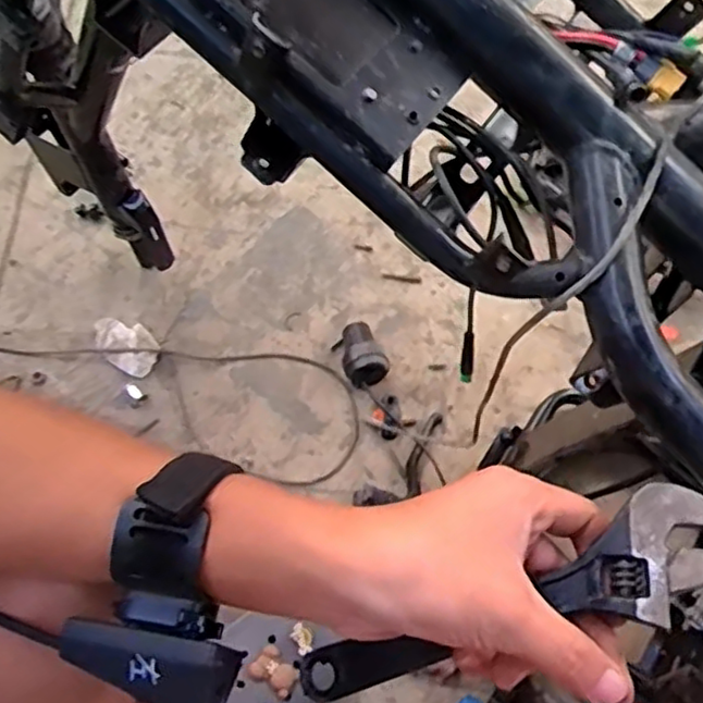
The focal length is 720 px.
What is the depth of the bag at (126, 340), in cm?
85.0
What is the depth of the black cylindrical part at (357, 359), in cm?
84.1
